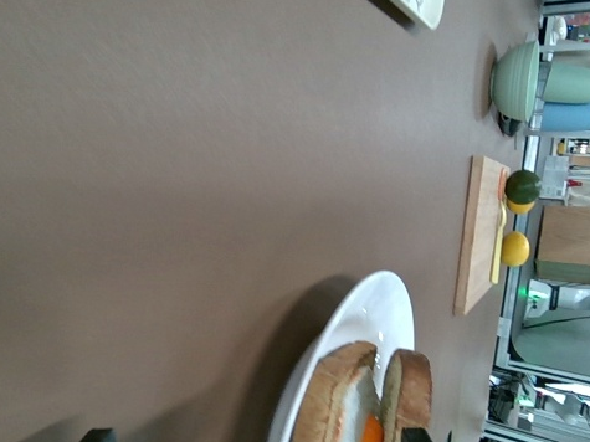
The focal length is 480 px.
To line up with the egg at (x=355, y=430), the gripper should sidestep right.
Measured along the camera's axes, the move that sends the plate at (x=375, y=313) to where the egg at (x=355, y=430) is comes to 2.2 centimetres left, 6.2 centimetres down and 5.6 centimetres back.
